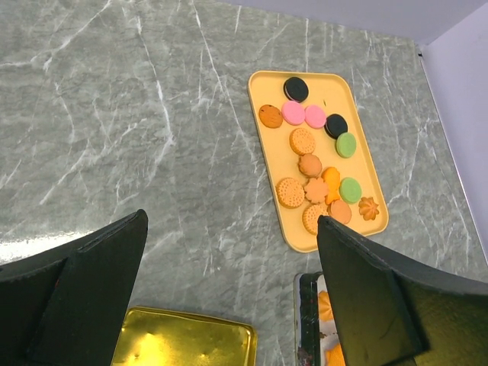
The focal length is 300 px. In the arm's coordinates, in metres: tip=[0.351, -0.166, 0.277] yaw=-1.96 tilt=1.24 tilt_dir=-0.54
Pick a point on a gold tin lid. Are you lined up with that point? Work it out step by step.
Gold tin lid: at (183, 339)
Where the gripper would land if it went straight down: (156, 258)
Gap right in the picture ≈ 0.042 m
Gap up in the picture ≈ -0.095 m
Picture right, in the arm's axes = (cos(yaw), sin(yaw)) = (cos(-1.96), sin(-1.96)) = (-0.379, -0.925)
Picture up, in the arm's axes = (-sin(yaw), cos(yaw)) = (0.925, -0.379)
Move = gap right · picture right + gap up · picture up = 0.042 · (-0.379, -0.925) + (-0.095) · (0.925, -0.379) = (-0.104, -0.003) m
New position = tip + move = (0.351, -0.166) + (-0.104, -0.003) = (0.247, -0.169) m
Distance to move = √((-0.104)² + (-0.003)²) = 0.104 m
Lined up (within 0.02 m)? 0.104 ≥ 0.02, so no
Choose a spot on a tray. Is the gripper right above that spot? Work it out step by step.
Tray: at (267, 91)
Where the gripper would land if it went straight down: (156, 258)
Gap right in the picture ≈ 0.154 m
Gap up in the picture ≈ 0.285 m
Picture right, in the arm's axes = (cos(yaw), sin(yaw)) = (cos(-1.96), sin(-1.96)) = (-0.379, -0.925)
Picture up, in the arm's axes = (-sin(yaw), cos(yaw)) = (0.925, -0.379)
Move = gap right · picture right + gap up · picture up = 0.154 · (-0.379, -0.925) + 0.285 · (0.925, -0.379) = (0.205, -0.250) m
New position = tip + move = (0.351, -0.166) + (0.205, -0.250) = (0.556, -0.416) m
Distance to move = √(0.205² + (-0.250)²) = 0.323 m
Lined up (within 0.02 m)? 0.323 ≥ 0.02, so no
